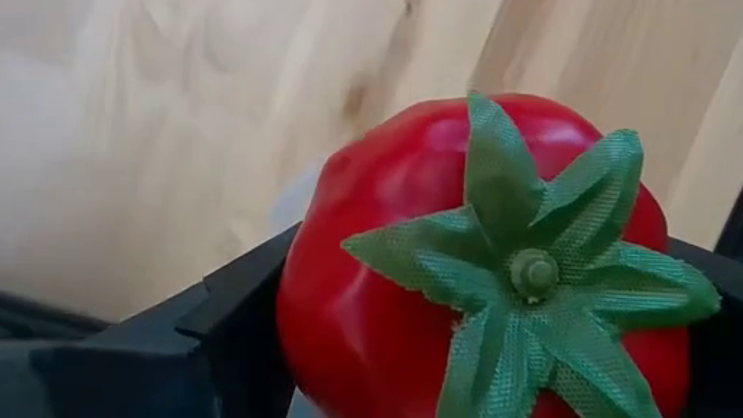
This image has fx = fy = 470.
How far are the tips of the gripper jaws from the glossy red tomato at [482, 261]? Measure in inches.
approximately 1.7 in
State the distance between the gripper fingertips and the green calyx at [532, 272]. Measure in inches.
approximately 1.8 in
